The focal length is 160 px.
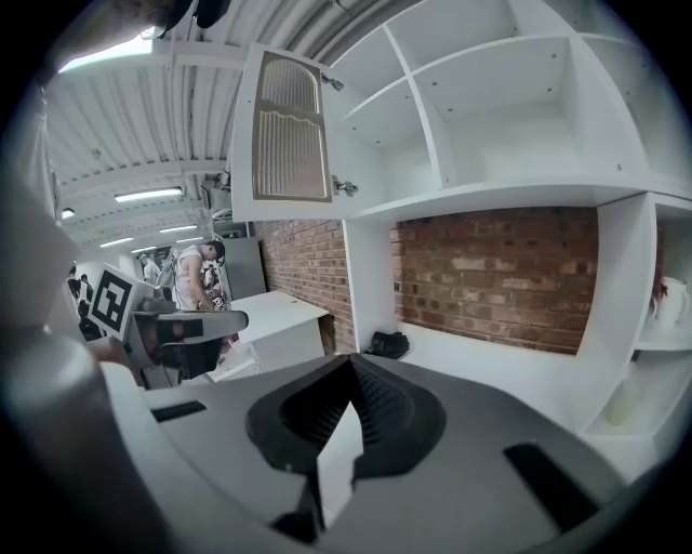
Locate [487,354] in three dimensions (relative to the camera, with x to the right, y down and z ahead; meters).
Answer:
(0.457, 0.264, 0.416)

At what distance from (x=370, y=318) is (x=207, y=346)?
20.11 inches

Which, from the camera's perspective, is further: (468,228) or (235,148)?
(468,228)

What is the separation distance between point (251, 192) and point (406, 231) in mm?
579

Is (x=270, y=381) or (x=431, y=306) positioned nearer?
(x=270, y=381)

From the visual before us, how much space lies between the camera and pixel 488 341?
1.598 ft

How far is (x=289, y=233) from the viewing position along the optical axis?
148.7 cm

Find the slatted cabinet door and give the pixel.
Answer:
(289, 130)

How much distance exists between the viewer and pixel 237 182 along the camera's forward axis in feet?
0.92

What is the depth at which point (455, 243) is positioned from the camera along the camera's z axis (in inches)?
20.88

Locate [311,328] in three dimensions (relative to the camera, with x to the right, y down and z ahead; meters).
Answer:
(-0.264, 0.379, 1.112)

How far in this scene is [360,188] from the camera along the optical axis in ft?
1.68

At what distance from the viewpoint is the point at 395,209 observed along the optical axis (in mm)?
385

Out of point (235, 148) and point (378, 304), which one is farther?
point (378, 304)

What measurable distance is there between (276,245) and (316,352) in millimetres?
1278

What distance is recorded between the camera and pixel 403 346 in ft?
1.89

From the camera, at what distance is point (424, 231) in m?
0.61

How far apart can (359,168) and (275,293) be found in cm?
179.1
